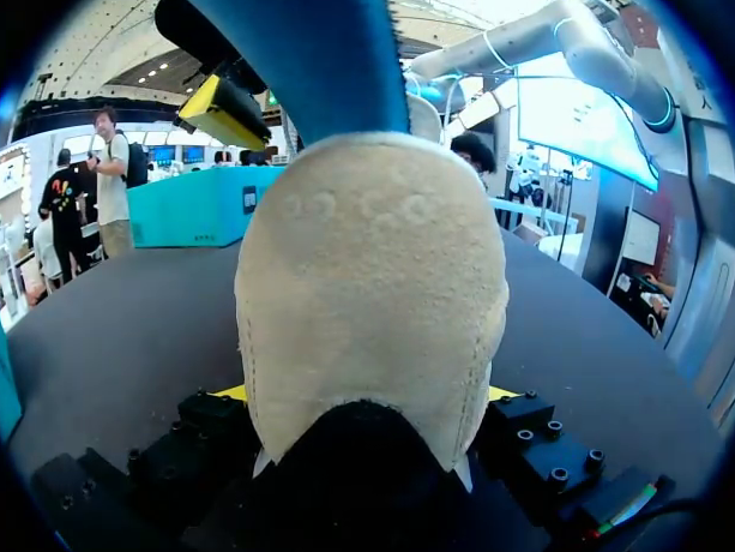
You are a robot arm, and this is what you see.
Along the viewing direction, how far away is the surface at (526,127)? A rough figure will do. 98 cm
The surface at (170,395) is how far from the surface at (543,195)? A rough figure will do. 259 cm
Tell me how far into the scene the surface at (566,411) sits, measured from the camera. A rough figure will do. 11 cm
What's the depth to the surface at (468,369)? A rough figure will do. 5 cm
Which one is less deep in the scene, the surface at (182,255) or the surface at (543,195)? the surface at (182,255)
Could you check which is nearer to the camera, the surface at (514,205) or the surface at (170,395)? the surface at (170,395)
